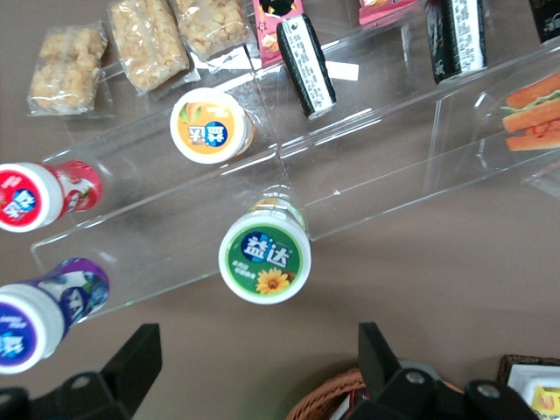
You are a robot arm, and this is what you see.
Q: Can you confirm the jaws are lined up with the green label at 263,254 to within 46 millimetres? Yes or no?
A: Yes
Q: Suppose you drive the end effector forward by 30 millimetres. Would you still come up short of the green label at 263,254? Yes or no?
A: Yes
